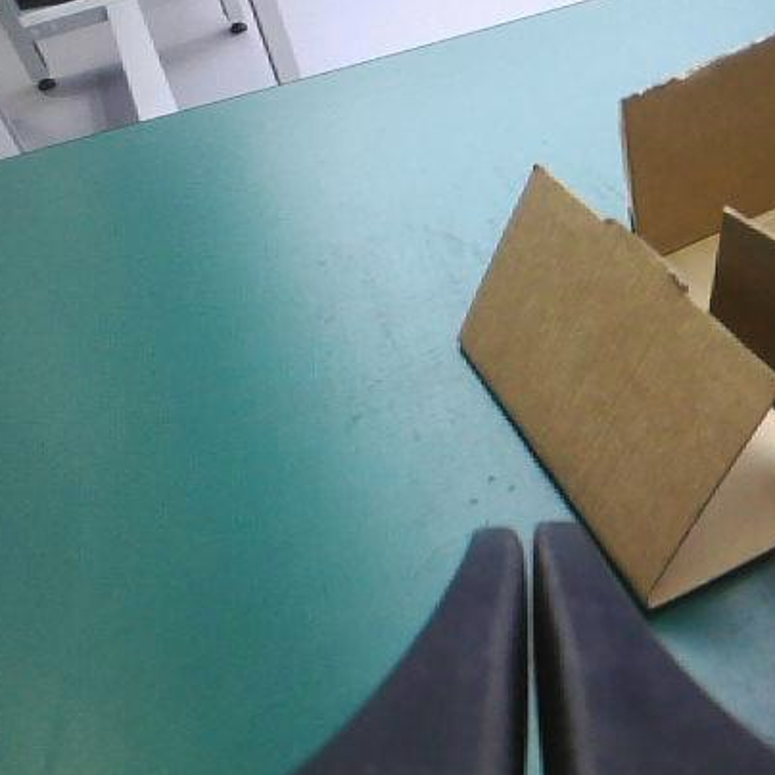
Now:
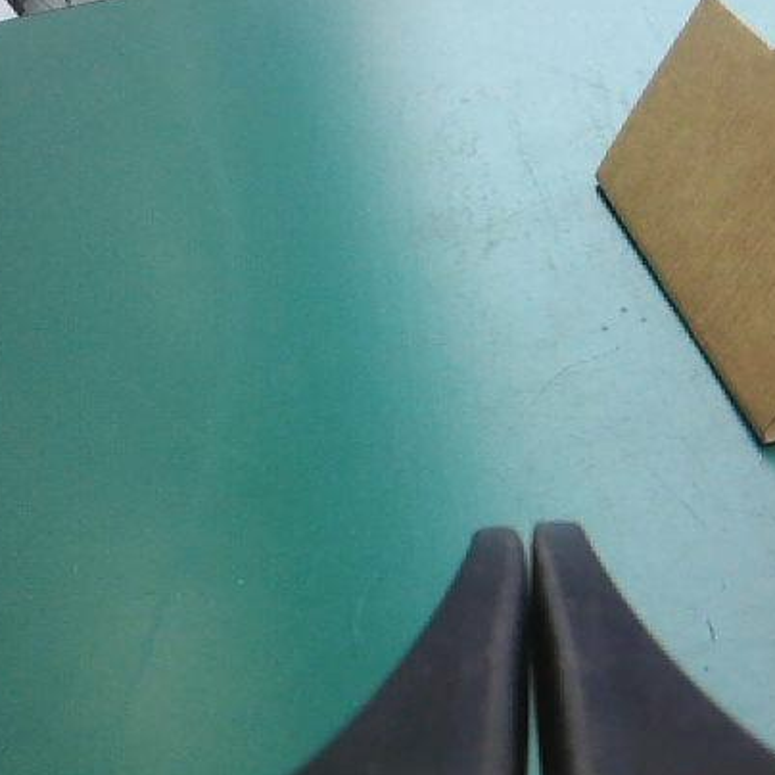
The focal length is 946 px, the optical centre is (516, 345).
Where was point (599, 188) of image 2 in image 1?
[461, 351]
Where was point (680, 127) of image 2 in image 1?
[529, 290]
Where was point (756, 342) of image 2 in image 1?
[622, 507]
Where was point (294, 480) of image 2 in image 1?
[157, 711]
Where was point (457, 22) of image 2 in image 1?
[310, 178]
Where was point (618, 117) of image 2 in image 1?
[475, 270]
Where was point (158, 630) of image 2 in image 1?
out of view
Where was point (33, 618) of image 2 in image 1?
out of view
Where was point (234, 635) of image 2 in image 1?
out of view
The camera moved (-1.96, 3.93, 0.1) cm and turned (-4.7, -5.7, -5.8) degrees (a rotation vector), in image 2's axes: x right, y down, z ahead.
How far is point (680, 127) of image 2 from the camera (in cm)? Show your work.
Same point in image 1: (529, 290)
Lens distortion: small
With the camera's turn undone = (529, 290) rotated by (4.7, 5.7, 5.8) degrees = (634, 217)
Parallax in y = 217 - 127 = 90 px
Pixels from centre = 217 - 345 = -128 px
Depth = (focal length × move down - pixels from centre × move ahead) / parallax = (946 × 3.93 - (-128) × 0.1) / 90 = (3717.78 - (-12.8)) / 90 = 3730.58 / 90 = 41.5 cm
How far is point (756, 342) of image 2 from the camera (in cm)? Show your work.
Same point in image 1: (622, 507)
Lens distortion: small
With the camera's turn undone = (622, 507) rotated by (4.7, 5.7, 5.8) degrees = (704, 445)
Parallax in y = 445 - 342 = 103 px
Pixels from centre = 445 - 345 = 100 px
Depth = (focal length × move down - pixels from centre × move ahead) / parallax = (946 × 3.93 - 100 × 0.1) / 103 = (3717.78 - 10) / 103 = 3707.78 / 103 = 36.0 cm
